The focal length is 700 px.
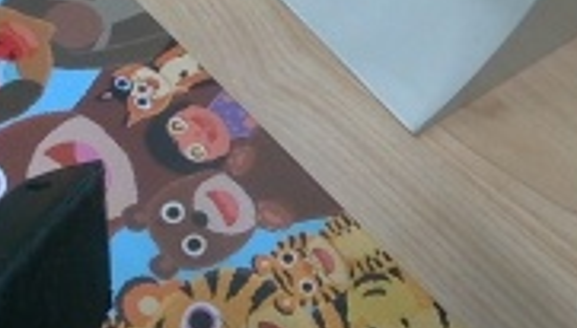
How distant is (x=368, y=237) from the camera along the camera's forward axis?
16.5 cm

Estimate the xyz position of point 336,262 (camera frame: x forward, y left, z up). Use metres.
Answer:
(0.160, -0.011, -0.023)

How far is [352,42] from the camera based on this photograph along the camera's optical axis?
209 mm

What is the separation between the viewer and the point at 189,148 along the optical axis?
0.174 metres

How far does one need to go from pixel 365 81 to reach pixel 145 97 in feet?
0.208

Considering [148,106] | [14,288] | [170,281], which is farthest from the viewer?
[148,106]

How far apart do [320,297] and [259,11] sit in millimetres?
98

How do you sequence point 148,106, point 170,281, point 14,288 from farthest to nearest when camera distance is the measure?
point 148,106 → point 170,281 → point 14,288

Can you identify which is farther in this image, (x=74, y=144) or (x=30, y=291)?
(x=74, y=144)

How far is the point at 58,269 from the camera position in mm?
82

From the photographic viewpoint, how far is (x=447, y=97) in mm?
201

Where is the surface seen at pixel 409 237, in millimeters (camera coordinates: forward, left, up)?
(176, -31, -19)

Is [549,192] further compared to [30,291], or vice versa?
[549,192]

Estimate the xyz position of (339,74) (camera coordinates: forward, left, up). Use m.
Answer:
(0.203, -0.015, 0.026)

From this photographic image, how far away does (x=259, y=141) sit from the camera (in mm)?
176

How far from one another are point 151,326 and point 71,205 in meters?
0.069

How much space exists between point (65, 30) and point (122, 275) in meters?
0.075

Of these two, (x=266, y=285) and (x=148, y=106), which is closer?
(x=266, y=285)

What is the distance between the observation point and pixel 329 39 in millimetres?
209

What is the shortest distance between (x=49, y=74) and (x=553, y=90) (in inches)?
5.65

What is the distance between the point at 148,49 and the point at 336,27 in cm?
5.9

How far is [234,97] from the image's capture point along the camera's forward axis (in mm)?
195

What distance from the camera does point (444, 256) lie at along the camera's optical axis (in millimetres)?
175
